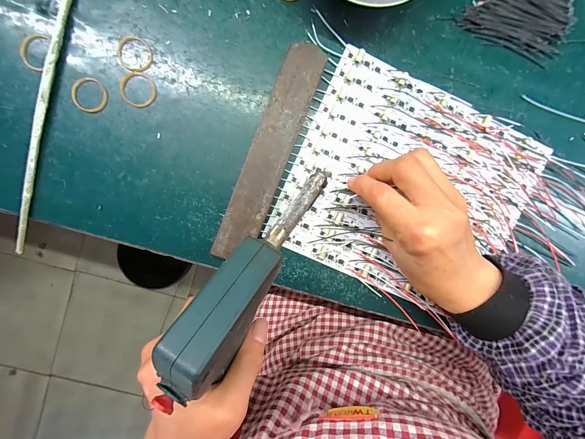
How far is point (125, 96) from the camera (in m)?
0.23
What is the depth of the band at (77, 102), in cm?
23.2
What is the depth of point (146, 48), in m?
0.23
